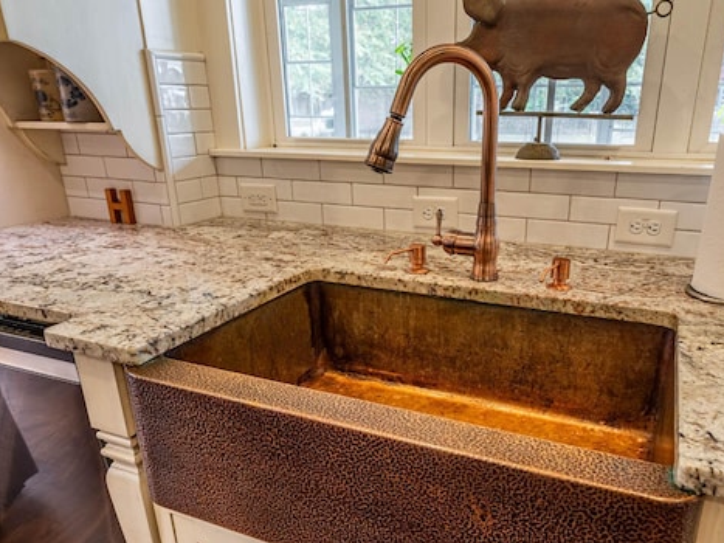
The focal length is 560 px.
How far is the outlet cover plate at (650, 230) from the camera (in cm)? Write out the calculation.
Opposite edges: (616, 224), (675, 229)
Actual size ≈ 13.1 cm
Size in pixels = sqrt((675 - 616)^2 + (229 - 224)^2) = 59 px
Distance from the camera = focal length * actual size / size in pixels = 560 * 13.1 / 59 = 124.3 cm
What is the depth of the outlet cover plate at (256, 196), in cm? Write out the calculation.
Opposite edges: (239, 195), (276, 195)
Actual size ≈ 10.7 cm
Size in pixels = 276 - 239 = 37 px
Distance from the camera = focal length * actual size / size in pixels = 560 * 10.7 / 37 = 161.9 cm
